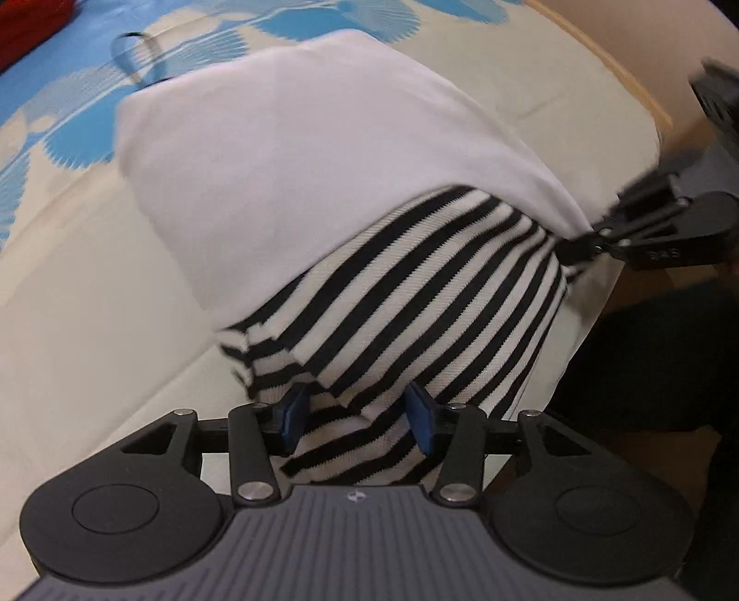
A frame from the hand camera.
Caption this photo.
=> Two black grippers reach toward a piece of white and black-striped fabric on a pale surface.
How far is the point near <93, 315> to the surface at <207, 47>? Reply in plain English.
=> The real-world distance between the point near <93, 315> and the surface at <207, 47> is approximately 314 mm.
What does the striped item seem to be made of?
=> It seems to be made of soft woven or knitted fabric.
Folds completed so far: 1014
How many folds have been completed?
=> 1014 folds have been completed so far.
From the camera's point of view, which is nearer: the surface at <207, 47> or the surface at <81, 408>? Reply in plain English.
=> When the surface at <207, 47> and the surface at <81, 408> are compared by distance to the camera, the closer is the surface at <81, 408>.
Is it the case that the surface at <550, 466> is closer to the camera than the surface at <104, 432>? Write 1 for yes and 0 for no.
=> 1
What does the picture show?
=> A wrist camera view shows a white cloth with a black-and-white striped part lying on a cream surface with a blue pattern at its far edge, with one gripper below it and another holding its right side.
